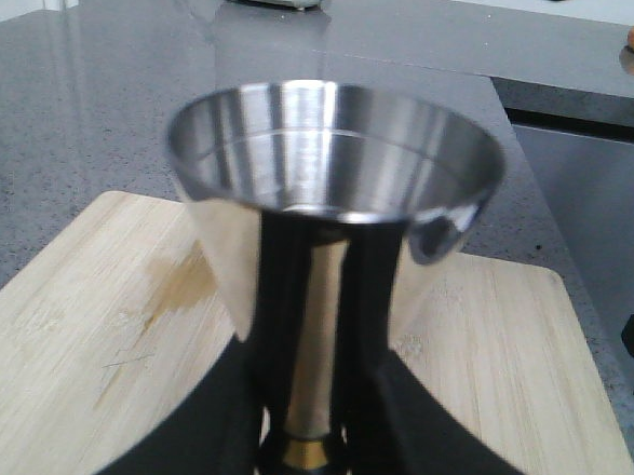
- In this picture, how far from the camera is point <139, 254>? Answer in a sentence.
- It's about 28.3 cm away.
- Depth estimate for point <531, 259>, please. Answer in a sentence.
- Its depth is about 35.6 cm.
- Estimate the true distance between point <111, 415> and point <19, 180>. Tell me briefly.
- Around 22.8 cm.
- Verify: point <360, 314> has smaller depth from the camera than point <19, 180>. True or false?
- True.
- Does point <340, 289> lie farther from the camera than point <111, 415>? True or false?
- False.
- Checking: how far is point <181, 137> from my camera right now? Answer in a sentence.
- It's about 7.8 cm away.
